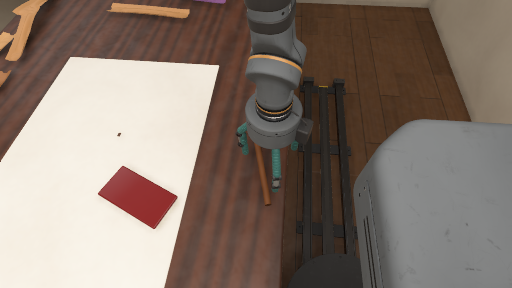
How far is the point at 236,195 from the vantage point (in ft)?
2.20

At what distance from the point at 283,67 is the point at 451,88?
196.1 cm

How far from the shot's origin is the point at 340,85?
5.939ft

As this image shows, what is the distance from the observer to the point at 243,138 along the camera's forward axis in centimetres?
59.8

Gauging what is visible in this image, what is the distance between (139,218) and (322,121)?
127.8cm

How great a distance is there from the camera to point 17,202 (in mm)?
669

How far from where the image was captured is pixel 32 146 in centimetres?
75.4

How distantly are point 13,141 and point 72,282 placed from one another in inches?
18.13

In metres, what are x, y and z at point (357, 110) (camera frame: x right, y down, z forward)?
(0.645, -0.213, 1.748)

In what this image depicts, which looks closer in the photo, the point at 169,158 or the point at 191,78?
the point at 169,158

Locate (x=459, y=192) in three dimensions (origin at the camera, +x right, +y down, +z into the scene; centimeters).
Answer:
(15.6, 3.7, 21.1)

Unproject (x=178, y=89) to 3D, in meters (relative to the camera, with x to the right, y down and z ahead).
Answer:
(-0.241, -0.170, 0.855)

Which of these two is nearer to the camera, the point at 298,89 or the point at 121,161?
the point at 121,161

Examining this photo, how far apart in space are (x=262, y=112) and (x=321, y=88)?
1.47m

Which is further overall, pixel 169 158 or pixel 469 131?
pixel 169 158

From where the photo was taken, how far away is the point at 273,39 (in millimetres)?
326

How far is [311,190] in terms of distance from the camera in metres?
1.43

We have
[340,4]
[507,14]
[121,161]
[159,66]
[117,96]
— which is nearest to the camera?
[121,161]

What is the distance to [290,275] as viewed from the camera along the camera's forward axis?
4.115 ft

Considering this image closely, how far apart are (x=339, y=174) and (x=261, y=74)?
4.150 feet

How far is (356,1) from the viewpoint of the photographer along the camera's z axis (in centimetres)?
232.5

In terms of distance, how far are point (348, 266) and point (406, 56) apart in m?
1.64

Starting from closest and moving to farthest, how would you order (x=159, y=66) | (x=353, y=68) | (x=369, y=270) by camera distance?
(x=369, y=270) < (x=159, y=66) < (x=353, y=68)
